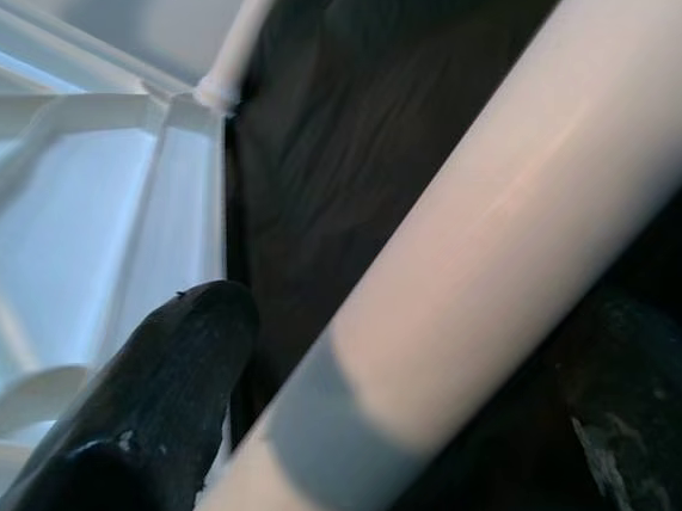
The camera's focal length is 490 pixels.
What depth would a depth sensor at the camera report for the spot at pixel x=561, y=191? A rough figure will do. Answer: 74 millimeters
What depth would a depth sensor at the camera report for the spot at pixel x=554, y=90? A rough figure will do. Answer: 74 millimeters
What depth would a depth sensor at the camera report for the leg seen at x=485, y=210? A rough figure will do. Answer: 79 millimeters
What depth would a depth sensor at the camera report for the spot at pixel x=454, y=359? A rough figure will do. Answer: 84 millimeters
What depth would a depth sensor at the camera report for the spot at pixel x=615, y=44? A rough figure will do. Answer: 70 millimeters
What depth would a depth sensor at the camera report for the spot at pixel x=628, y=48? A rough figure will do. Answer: 69 millimeters
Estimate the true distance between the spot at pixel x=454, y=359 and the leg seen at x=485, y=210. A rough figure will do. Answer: 26 millimeters
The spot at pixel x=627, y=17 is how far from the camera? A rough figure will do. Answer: 70 millimeters
